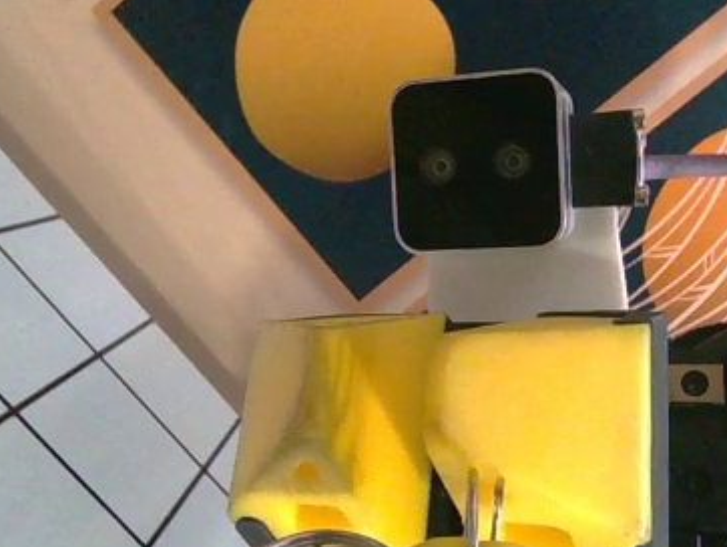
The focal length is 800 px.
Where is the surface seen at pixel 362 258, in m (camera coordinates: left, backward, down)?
(-0.001, -0.683, -0.013)

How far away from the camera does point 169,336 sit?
2.210 feet

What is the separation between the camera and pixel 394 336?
13.4 cm

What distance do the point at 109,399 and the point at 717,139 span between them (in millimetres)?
500

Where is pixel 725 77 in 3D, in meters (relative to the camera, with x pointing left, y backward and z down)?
(-0.294, -0.618, -0.160)

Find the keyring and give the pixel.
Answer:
(487,509)

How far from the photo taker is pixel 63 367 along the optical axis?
0.489 metres

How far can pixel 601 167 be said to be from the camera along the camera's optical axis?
0.186 metres

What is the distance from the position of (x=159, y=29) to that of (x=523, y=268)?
21.83 inches

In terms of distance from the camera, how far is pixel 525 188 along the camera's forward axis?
18.3 cm

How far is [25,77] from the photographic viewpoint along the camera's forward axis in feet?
2.248

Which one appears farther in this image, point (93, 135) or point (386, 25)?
point (93, 135)

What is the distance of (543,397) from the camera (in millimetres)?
104

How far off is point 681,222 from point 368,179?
0.873ft

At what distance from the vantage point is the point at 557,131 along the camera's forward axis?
0.180 metres

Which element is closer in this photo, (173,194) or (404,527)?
(404,527)

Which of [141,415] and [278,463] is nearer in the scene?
[278,463]

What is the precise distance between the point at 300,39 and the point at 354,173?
116mm
